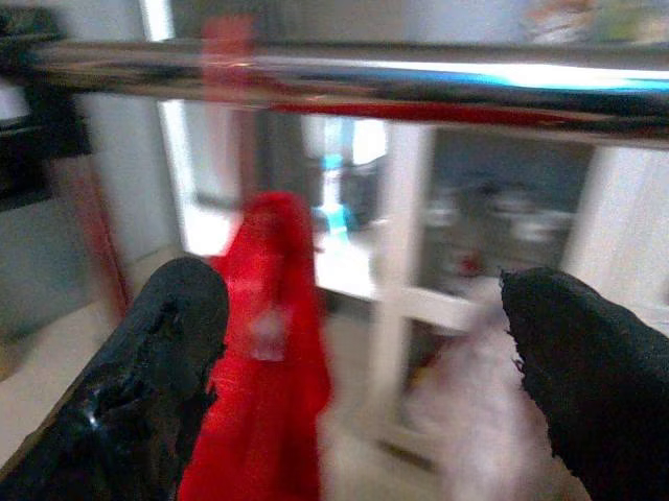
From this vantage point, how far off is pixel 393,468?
95.9 cm
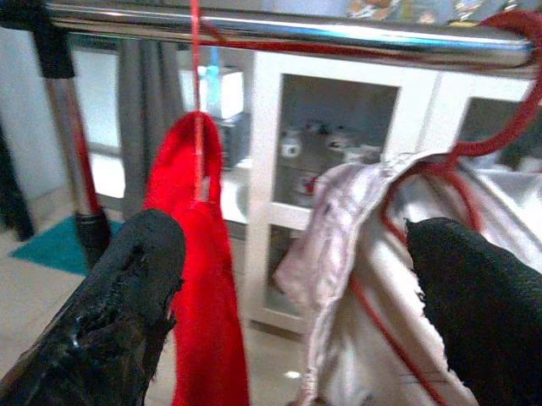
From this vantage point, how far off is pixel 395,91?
65.8 cm
